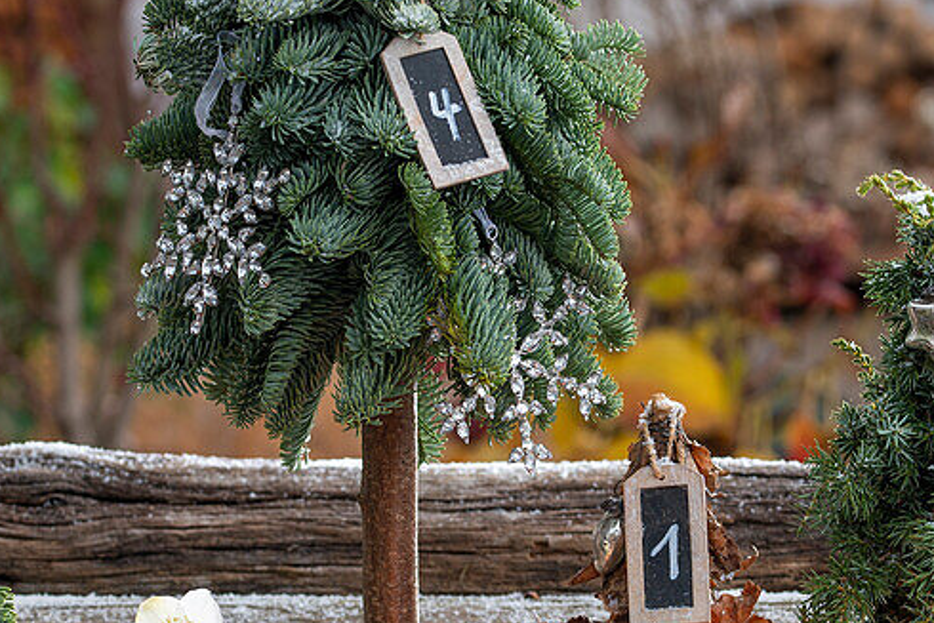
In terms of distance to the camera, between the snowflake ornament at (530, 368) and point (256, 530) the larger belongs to point (256, 530).
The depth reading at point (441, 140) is 1.2 meters.
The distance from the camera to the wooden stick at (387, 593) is 1.3 meters.
